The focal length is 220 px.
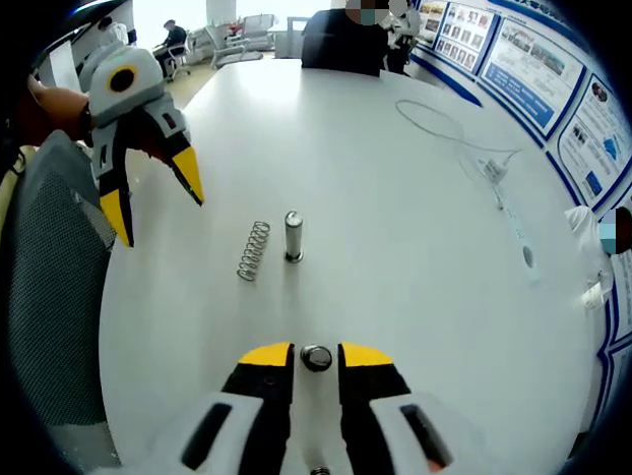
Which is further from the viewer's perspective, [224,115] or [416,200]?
[224,115]

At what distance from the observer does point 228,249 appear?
18.3 centimetres

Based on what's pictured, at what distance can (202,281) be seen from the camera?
166 mm

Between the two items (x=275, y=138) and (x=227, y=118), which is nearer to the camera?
(x=275, y=138)

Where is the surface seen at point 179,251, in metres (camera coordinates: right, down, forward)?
(-0.132, 0.013, 0.176)

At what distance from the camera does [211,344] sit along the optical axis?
0.464 ft

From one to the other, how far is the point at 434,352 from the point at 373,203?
0.542ft

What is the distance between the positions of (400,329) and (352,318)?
46mm

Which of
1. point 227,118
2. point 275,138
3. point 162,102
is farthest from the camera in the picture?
point 227,118

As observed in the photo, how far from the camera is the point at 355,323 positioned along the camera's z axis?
0.163 meters

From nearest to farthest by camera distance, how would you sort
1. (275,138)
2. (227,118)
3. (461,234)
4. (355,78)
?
(461,234) → (275,138) → (227,118) → (355,78)

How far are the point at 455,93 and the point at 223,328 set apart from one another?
330.5 centimetres

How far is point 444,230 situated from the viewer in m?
0.221

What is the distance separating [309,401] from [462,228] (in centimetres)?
25.6

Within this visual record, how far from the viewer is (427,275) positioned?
0.625ft

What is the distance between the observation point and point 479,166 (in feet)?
1.030

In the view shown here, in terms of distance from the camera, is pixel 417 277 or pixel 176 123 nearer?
pixel 176 123

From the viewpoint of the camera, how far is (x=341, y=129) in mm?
294

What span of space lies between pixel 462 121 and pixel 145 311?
738 mm

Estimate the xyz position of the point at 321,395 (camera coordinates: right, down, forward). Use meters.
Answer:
(0.004, 0.120, 0.132)

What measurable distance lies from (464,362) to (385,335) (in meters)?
0.100

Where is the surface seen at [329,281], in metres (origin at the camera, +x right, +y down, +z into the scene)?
(0.012, 0.037, 0.179)

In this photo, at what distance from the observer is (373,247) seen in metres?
0.199
